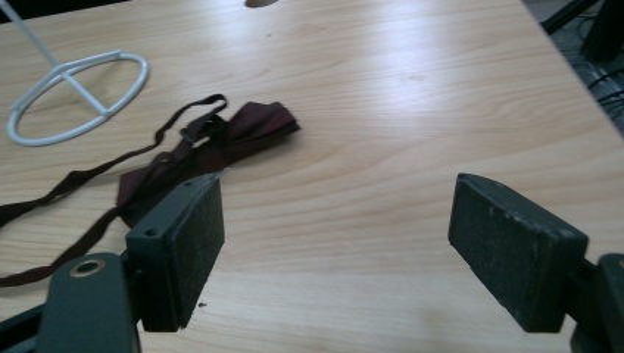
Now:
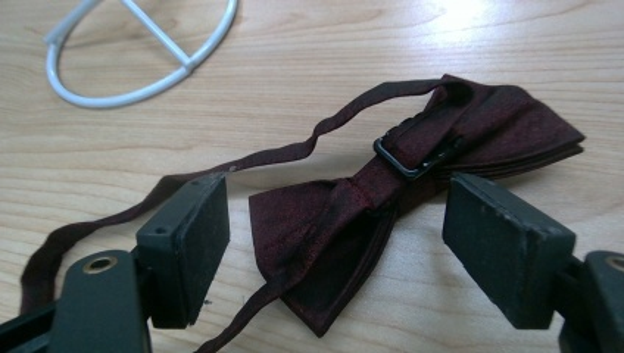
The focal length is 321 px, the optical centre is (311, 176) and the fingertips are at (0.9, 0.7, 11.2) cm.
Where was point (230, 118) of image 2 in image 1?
[127, 141]
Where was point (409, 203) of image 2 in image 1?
[207, 165]
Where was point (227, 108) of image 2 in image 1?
[126, 136]
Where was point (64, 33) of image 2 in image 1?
[25, 103]
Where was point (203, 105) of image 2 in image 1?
[112, 136]
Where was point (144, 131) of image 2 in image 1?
[69, 155]
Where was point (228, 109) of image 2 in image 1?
[127, 137]
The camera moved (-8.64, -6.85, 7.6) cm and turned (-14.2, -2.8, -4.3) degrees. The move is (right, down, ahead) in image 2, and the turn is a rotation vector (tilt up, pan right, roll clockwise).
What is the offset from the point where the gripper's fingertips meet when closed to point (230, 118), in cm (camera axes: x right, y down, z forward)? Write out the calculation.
In image 1: (127, 141)
Lens distortion: small
With the camera's turn undone = (127, 141) rotated by (14.2, 2.8, 4.3) degrees = (142, 45)
Parallax in x = 142 - 230 = -88 px
Pixels from centre = 142 - 311 = -169 px
Depth = (focal length · move right - pixels from centre · move ahead) / parallax = (321 · (-8.64) - (-169) · 7.6) / (-88) = (-2773.44 - (-1284.4)) / (-88) = -1489.04 / (-88) = 16.9 cm
Right of the camera = (x - centre x) · depth / focal length = (230 - 311) · 16.9 / 321 = -4.3 cm
Down from the camera = (y - centre y) · depth / focal length = (118 - 176) · 16.9 / 321 = -3.1 cm
From the fingertips = (right, down, depth) - fingertips = (-4.3, -3.1, 16.9) - (0.9, 0.7, 11.2) = (-5.2, -3.8, 5.7) cm
Between the fingers? no
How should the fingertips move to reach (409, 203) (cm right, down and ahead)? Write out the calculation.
In image 1: (207, 165)
Lens distortion: small
With the camera's turn undone = (207, 165) rotated by (14.2, 2.8, 4.3) degrees = (224, 76)
Parallax in x = 224 - 409 = -185 px
Pixels from centre = 224 - 311 = -87 px
Depth = (focal length · move right - pixels from centre · move ahead) / parallax = (321 · (-8.64) - (-87) · 7.6) / (-185) = (-2773.44 - (-661.2)) / (-185) = -2112.24 / (-185) = 11.4 cm
Right of the camera = (x - centre x) · depth / focal length = (409 - 311) · 11.4 / 321 = 3.5 cm
Down from the camera = (y - centre y) · depth / focal length = (203 - 176) · 11.4 / 321 = 1.0 cm
From the fingertips = (right, down, depth) - fingertips = (3.5, 1.0, 11.4) - (0.9, 0.7, 11.2) = (2.6, 0.3, 0.2) cm
Between the fingers? maybe
